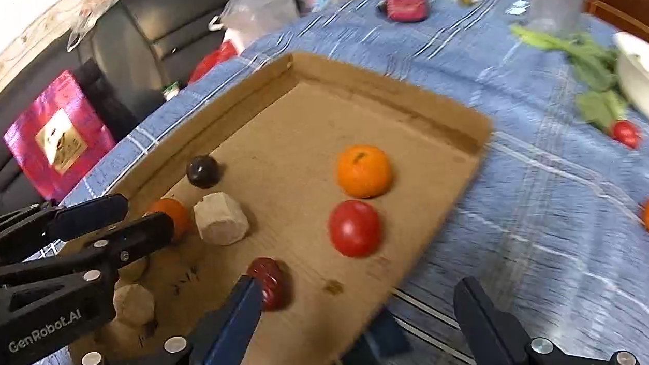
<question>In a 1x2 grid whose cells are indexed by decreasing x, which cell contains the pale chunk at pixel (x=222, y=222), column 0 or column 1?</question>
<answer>column 1</answer>
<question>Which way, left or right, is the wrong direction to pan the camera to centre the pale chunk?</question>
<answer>right</answer>
